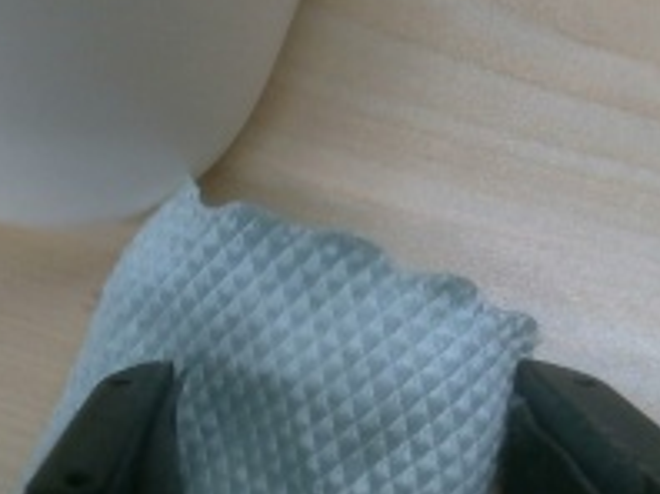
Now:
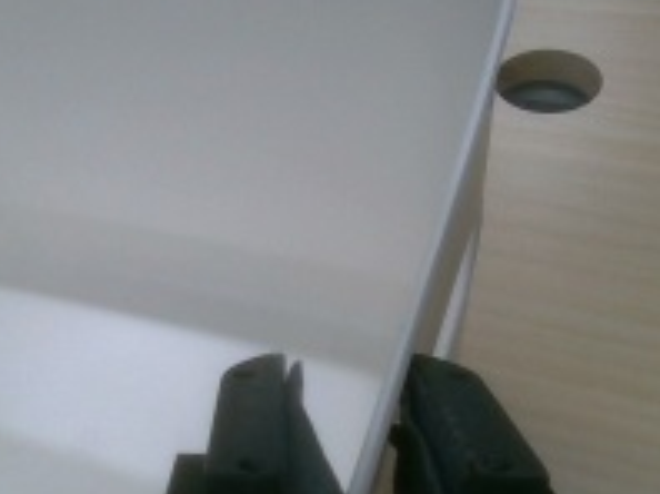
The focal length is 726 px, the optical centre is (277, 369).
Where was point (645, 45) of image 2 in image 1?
out of view
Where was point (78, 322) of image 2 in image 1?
out of view
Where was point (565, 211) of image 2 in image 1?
out of view
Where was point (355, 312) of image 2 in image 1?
out of view
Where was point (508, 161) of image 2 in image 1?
out of view
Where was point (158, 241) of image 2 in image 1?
out of view
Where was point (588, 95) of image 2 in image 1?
out of view
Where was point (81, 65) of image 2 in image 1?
out of view
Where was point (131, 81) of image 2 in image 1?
out of view
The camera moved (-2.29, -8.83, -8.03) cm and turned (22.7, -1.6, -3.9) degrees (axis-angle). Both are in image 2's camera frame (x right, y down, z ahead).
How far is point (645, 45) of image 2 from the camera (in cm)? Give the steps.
In image 1: out of view, so can't triangulate
Depth by eye ≈ 34.7 cm
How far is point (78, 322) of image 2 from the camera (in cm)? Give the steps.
In image 1: out of view, so can't triangulate
Depth by eye ≈ 29.5 cm
